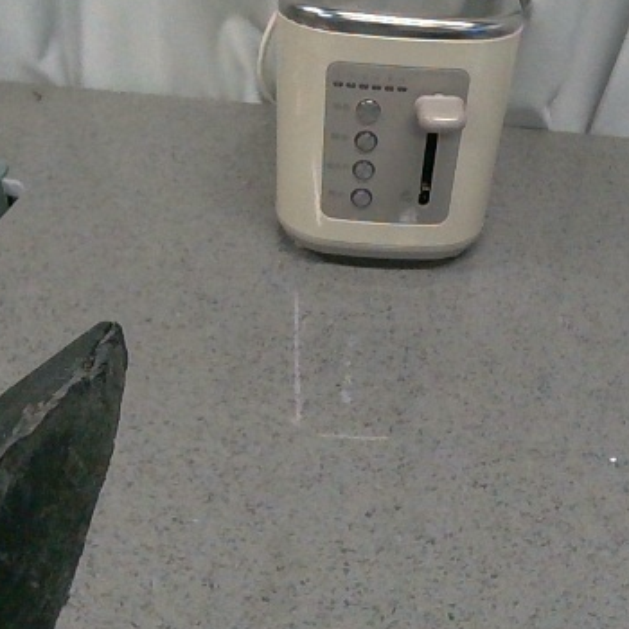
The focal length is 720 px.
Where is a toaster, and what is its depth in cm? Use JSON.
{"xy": [396, 26], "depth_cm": 41.0}
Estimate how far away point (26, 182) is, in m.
0.59
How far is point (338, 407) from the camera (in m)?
0.40
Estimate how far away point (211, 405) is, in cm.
39.8
